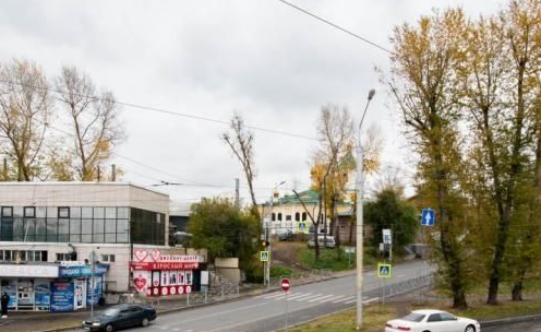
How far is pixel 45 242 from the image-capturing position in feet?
135

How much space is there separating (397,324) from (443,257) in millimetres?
8283

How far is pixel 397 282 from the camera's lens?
4457 cm

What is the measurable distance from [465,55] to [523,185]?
22.3 ft

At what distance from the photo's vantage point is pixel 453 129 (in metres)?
27.0

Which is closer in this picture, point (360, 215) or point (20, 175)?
point (360, 215)

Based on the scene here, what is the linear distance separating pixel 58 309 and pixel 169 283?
849cm

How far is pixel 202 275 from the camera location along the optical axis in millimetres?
44719

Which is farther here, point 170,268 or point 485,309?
point 170,268

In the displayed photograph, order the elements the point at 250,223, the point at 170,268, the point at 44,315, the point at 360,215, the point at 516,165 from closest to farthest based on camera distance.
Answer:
the point at 360,215 < the point at 516,165 < the point at 44,315 < the point at 170,268 < the point at 250,223

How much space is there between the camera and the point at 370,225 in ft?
217

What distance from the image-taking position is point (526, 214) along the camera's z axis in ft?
88.9

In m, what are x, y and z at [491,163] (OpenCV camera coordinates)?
(10.53, -0.07, 26.65)

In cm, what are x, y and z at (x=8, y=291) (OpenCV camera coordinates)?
(-1690, 812, 3595)

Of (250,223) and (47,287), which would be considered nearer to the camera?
(47,287)

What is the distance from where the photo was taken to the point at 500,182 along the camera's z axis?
87.9 feet

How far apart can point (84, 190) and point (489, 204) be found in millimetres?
27850

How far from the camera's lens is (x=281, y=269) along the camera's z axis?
54.9m

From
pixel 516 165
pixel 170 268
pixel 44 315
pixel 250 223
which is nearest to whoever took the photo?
pixel 516 165

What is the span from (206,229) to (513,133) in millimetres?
29170

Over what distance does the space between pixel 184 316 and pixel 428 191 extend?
1553 cm

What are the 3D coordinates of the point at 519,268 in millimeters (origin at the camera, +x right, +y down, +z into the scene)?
(12547, 5189, 27884)

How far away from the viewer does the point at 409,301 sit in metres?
31.8
